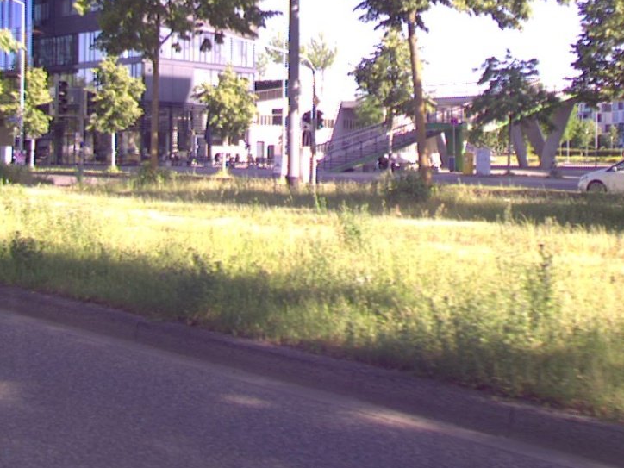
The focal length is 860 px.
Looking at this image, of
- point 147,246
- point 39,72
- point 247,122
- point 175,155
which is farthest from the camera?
point 175,155

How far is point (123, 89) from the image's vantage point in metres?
44.9

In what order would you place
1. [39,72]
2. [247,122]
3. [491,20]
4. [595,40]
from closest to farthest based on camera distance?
[491,20]
[595,40]
[247,122]
[39,72]

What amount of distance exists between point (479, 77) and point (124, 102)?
828 inches

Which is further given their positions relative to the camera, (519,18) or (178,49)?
(178,49)

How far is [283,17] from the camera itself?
23.7 m

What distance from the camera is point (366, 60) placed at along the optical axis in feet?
114

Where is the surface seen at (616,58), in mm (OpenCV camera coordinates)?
(10541, -5883, 29084)

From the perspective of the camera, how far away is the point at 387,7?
20.4m

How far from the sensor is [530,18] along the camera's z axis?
64.4 ft

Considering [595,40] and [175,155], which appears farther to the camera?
[175,155]

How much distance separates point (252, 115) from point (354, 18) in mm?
20674

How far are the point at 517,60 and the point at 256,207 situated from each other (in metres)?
35.0

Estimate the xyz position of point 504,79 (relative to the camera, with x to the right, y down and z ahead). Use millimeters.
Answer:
(10844, -8389, 47442)

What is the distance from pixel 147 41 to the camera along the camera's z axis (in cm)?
2550

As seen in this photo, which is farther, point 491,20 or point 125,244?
point 491,20

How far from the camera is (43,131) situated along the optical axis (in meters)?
52.3

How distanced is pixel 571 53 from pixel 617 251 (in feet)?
68.2

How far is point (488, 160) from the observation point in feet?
155

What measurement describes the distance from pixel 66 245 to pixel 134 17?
19.2 meters

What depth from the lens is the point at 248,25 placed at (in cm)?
2418

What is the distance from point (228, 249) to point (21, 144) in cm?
4360

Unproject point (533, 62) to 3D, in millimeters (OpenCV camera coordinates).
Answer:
(12857, -9623, 49022)
